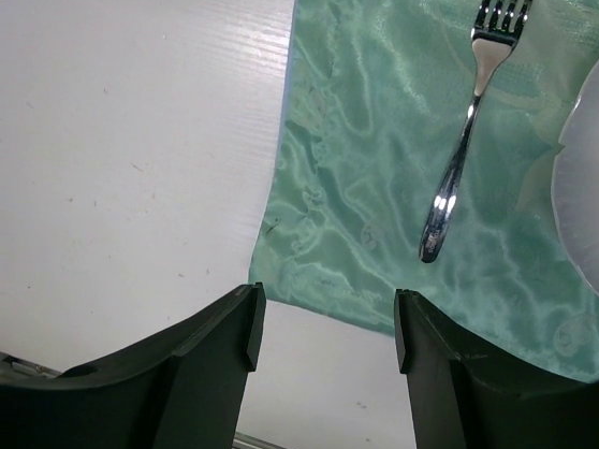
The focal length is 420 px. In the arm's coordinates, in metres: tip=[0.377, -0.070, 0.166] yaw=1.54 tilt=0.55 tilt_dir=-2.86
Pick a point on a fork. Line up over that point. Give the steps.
Fork: pixel (497, 30)
Going straight down, the gripper lands at: (377, 198)
Gap right in the image ≈ 0.065 m
Gap up in the image ≈ 0.099 m
Image right, in the arm's axes = (cos(yaw), sin(yaw)) = (cos(1.54), sin(1.54)) = (0.031, 1.000)
Image up, in the arm's axes = (-sin(yaw), cos(yaw)) = (-1.000, 0.031)
Move = gap right × image right + gap up × image up = 0.065 × (0.031, 1.000) + 0.099 × (-1.000, 0.031) = (-0.097, 0.068) m
New position = tip + move = (0.377, -0.070) + (-0.097, 0.068) = (0.280, -0.002) m
Length of the move = √((-0.097)² + 0.068²) = 0.118 m
Lined up before moving (within 0.02 m)? 0.118 ≥ 0.02, so no
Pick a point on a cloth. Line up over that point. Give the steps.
Cloth: pixel (382, 66)
Going straight down, the gripper lands at: (377, 198)
Gap right in the image ≈ 0.001 m
Gap up in the image ≈ 0.082 m
Image right, in the arm's axes = (cos(yaw), sin(yaw)) = (cos(1.54), sin(1.54)) = (0.031, 1.000)
Image up, in the arm's axes = (-sin(yaw), cos(yaw)) = (-1.000, 0.031)
Move = gap right × image right + gap up × image up = 0.001 × (0.031, 1.000) + 0.082 × (-1.000, 0.031) = (-0.082, 0.004) m
New position = tip + move = (0.377, -0.070) + (-0.082, 0.004) = (0.295, -0.066) m
Length of the move = √((-0.082)² + 0.004²) = 0.082 m
Lined up before moving (within 0.02 m)? 0.082 ≥ 0.02, so no
